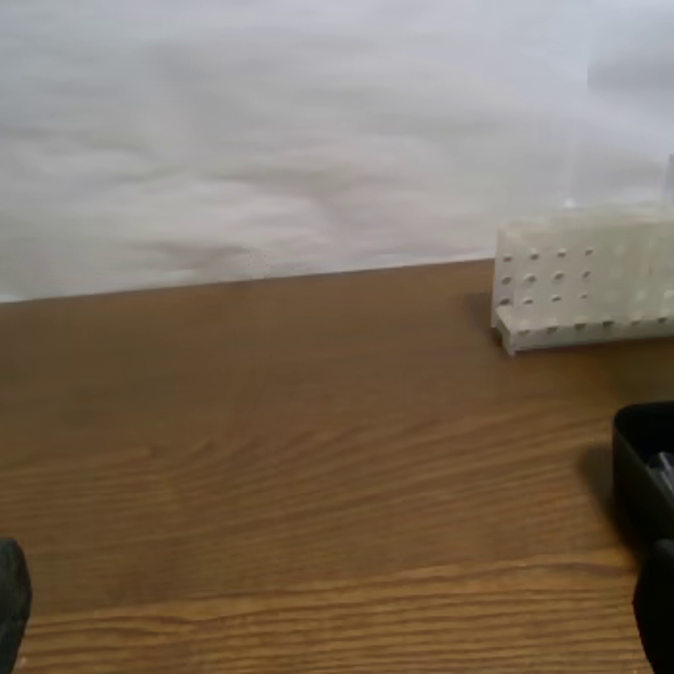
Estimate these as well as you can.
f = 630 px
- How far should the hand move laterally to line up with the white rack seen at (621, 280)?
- The lateral move that lines the hand up with the white rack seen at (621, 280) is 19.4 cm to the right.
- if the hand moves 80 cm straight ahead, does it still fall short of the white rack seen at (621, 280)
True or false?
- false
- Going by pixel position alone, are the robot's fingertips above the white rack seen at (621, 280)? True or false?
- False.
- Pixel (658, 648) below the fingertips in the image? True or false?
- True.
